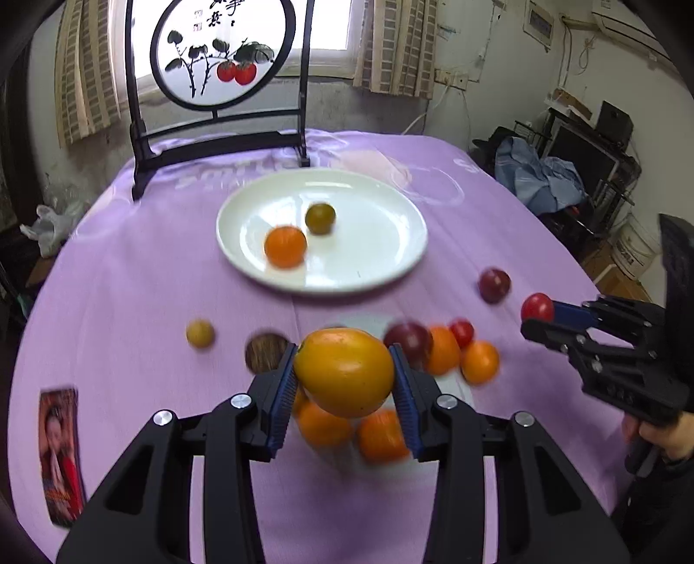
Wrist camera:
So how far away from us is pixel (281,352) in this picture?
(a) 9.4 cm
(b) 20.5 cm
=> (b) 20.5 cm
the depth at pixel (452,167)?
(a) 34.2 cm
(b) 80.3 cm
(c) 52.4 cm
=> (c) 52.4 cm
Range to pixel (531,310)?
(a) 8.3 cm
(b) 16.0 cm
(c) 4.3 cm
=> (b) 16.0 cm
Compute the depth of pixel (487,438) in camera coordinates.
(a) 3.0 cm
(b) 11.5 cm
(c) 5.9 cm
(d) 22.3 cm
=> (c) 5.9 cm
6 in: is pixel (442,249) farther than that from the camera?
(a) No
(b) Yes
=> (b) Yes
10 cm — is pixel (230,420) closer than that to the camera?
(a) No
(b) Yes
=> (b) Yes
